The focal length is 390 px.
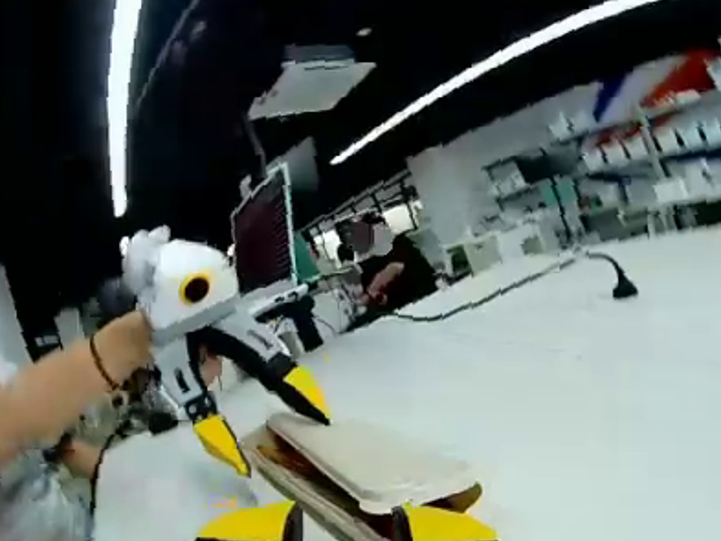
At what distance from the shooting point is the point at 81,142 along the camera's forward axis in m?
2.617

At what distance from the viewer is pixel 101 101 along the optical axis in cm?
231.7

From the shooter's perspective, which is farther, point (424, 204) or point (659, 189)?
point (424, 204)

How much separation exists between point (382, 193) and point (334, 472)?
6195mm

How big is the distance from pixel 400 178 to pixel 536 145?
87.30 inches

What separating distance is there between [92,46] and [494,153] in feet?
16.542

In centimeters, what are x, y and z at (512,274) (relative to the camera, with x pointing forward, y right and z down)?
(88.3, 36.5, 0.0)

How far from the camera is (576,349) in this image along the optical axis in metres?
0.319

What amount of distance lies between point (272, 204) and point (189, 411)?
1.904 ft

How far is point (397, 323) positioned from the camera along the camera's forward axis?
0.730 metres

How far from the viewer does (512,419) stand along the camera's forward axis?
0.241 m

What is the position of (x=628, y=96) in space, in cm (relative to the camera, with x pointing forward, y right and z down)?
(360.0, 327.1, -231.4)

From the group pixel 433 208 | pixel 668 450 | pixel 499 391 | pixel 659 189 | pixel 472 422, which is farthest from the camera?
pixel 433 208

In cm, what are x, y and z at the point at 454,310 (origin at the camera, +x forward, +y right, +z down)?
(66.9, 16.6, 6.9)

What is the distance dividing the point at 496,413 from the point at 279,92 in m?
3.418

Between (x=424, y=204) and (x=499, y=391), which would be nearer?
(x=499, y=391)

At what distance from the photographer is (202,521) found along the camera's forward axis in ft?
0.725

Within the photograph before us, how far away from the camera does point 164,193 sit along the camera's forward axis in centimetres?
415.1

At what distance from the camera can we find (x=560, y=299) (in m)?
0.515

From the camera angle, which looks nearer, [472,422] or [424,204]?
[472,422]

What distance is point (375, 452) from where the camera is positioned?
0.204m

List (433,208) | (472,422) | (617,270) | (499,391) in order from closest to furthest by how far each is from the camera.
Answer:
(472,422) → (499,391) → (617,270) → (433,208)
